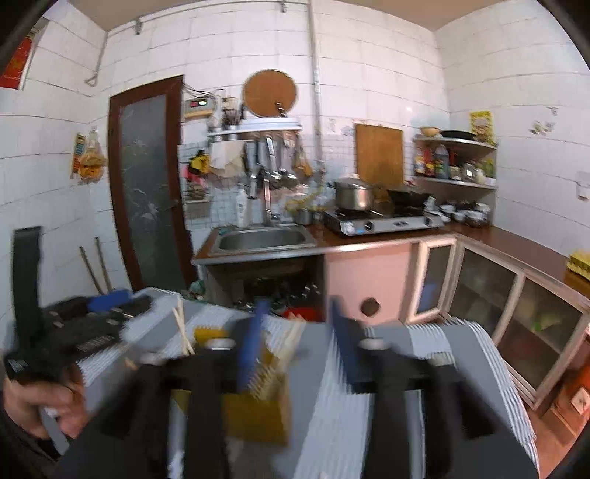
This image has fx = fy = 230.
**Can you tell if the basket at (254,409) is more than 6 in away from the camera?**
Yes.

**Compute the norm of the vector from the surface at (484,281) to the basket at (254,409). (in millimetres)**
1426 mm.

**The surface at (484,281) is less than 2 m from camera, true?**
Yes.

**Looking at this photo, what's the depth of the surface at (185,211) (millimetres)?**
1427 mm.

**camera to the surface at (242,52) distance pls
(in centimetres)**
114.4 cm.

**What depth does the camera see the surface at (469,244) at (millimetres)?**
1081 mm.

